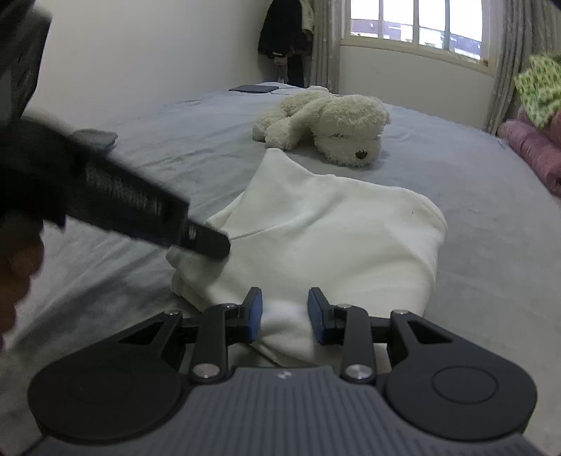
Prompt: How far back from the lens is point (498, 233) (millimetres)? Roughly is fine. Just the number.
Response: 265

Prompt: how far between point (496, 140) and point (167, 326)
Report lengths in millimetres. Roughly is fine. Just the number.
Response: 1273

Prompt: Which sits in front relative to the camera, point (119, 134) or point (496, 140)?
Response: point (119, 134)

